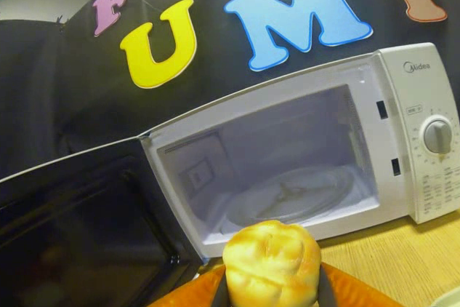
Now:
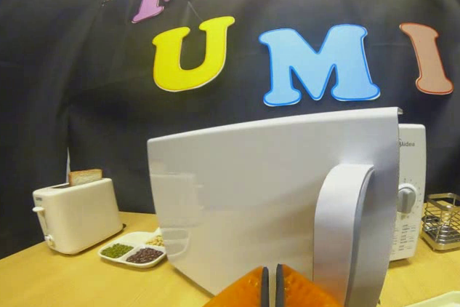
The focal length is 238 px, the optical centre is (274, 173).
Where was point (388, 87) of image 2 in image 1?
[379, 23]
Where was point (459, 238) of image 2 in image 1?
out of view
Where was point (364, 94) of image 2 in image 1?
[355, 34]
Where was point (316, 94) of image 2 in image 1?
[304, 46]
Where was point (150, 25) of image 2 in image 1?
[112, 33]
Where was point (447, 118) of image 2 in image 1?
[452, 44]
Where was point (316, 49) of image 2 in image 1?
[288, 3]
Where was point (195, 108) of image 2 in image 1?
[186, 94]
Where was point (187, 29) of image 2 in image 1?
[149, 24]
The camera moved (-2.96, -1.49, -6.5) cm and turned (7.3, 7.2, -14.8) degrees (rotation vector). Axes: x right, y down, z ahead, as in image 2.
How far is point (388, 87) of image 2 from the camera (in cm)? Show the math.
Match in image 1: (379, 23)
Lens distortion: too large to triangulate
Depth by eye ≈ 59.4 cm
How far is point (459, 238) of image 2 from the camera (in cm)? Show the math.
Match in image 1: out of view, so can't triangulate
Depth by eye ≈ 31.9 cm
